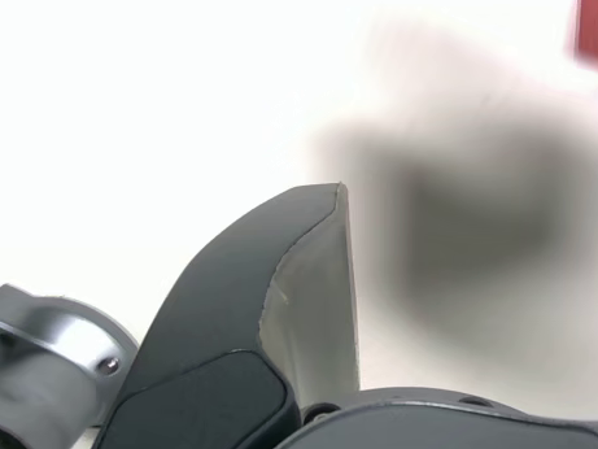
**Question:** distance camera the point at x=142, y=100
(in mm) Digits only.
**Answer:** 257

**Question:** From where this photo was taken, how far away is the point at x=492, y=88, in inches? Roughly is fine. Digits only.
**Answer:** 8

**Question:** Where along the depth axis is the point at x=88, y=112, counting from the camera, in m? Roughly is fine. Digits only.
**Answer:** 0.27

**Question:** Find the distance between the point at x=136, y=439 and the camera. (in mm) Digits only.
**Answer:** 66

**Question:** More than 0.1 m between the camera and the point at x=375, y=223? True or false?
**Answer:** True

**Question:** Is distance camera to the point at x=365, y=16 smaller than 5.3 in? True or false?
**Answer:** False

